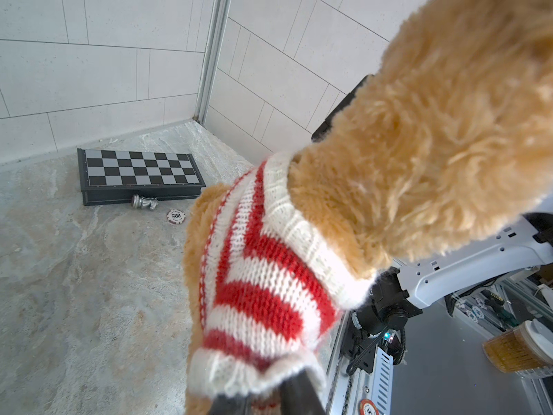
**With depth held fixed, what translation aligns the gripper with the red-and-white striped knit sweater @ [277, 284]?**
0.2 in to the right, 1.3 in up

